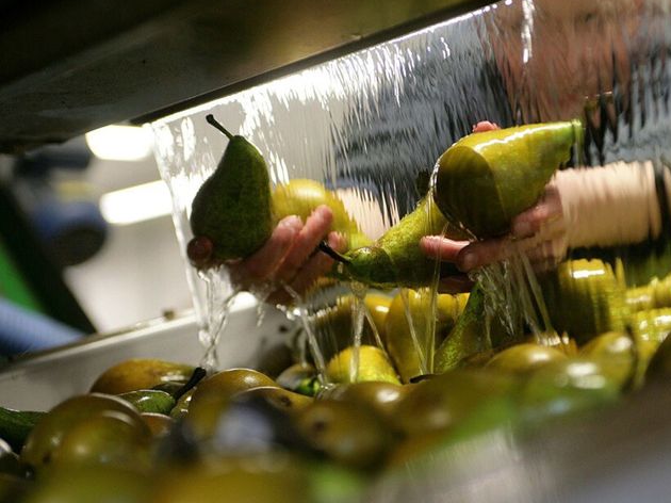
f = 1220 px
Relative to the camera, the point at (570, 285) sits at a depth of 66 cm.
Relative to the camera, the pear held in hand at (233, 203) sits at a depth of 82 cm.
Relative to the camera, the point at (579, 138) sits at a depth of 66 cm.
